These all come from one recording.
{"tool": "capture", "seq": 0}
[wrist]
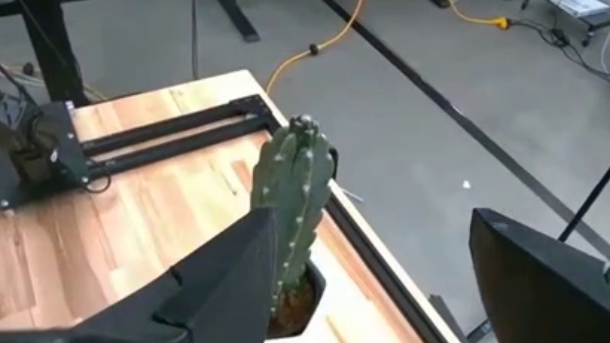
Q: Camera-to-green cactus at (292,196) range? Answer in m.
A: 0.37
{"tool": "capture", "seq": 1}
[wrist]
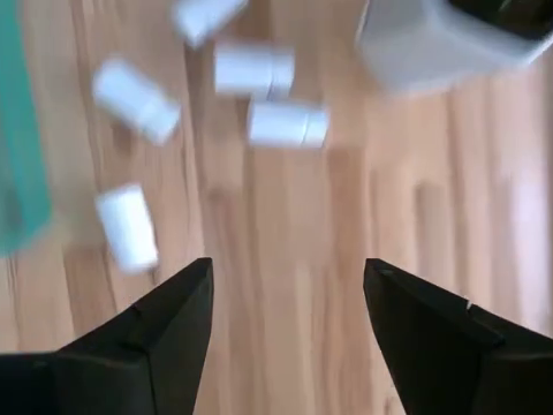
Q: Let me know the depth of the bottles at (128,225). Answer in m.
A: 0.32
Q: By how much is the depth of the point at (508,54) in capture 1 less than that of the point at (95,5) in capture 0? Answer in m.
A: 2.56
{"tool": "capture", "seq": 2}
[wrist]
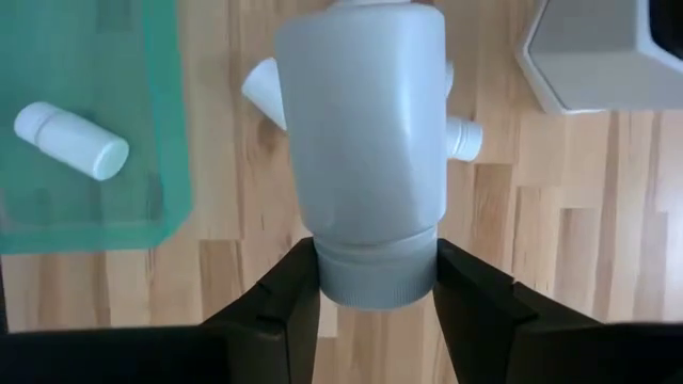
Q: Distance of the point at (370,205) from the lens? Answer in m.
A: 0.08
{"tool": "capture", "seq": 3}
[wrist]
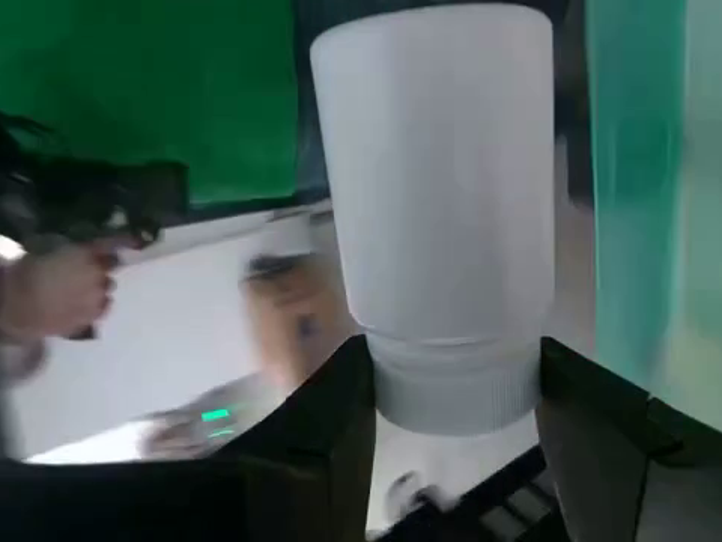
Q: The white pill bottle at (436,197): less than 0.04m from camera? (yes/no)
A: No.
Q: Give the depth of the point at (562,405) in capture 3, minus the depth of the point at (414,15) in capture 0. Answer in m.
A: -3.00
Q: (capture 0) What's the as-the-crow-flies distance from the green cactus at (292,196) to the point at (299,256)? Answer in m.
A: 0.09
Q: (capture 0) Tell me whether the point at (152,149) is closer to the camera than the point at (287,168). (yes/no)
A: No.
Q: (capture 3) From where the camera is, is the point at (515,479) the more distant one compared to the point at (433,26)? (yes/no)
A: Yes.
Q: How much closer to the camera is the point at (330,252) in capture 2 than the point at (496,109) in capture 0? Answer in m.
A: 2.34
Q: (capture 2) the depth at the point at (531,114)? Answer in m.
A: 0.33
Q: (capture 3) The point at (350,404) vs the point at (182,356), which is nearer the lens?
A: point at (350,404)
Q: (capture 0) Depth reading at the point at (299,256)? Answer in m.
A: 0.44
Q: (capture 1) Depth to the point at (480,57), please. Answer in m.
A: 0.27
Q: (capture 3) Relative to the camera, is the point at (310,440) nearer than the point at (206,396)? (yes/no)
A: Yes.
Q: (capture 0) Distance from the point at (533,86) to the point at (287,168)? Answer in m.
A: 2.63
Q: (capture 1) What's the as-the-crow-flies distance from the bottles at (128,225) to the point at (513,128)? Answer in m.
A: 0.41
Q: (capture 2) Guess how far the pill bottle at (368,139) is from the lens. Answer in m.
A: 0.07
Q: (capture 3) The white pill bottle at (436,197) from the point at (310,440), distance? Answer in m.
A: 0.04
